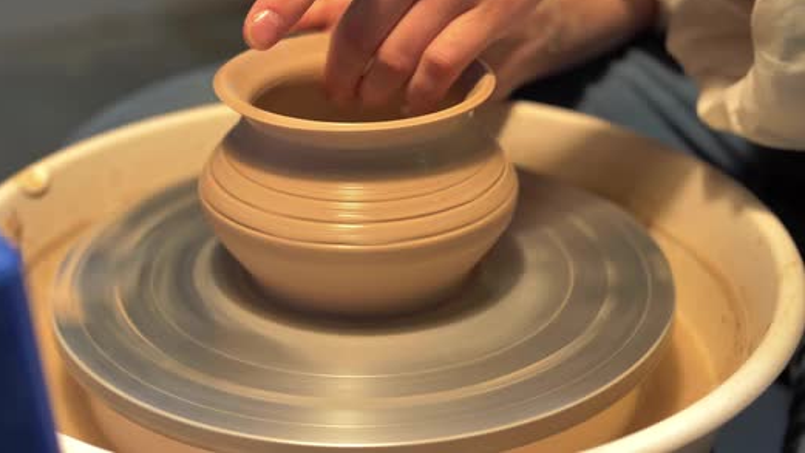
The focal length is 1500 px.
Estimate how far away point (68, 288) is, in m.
0.730
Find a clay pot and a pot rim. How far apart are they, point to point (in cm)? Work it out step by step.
Clay pot: at (351, 186), depth ≈ 67.0 cm
Pot rim: at (325, 126), depth ≈ 65.8 cm
Offset in the image plane ≈ 2.9 cm
Depth offset = 67.0 - 65.8 = 1.2 cm
Distance = sqrt(offset in the image plane^2 + depth offset^2) = sqrt(2.9^2 + 1.2^2) = 3.1 cm
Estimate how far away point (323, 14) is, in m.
0.844
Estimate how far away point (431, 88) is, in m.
0.704
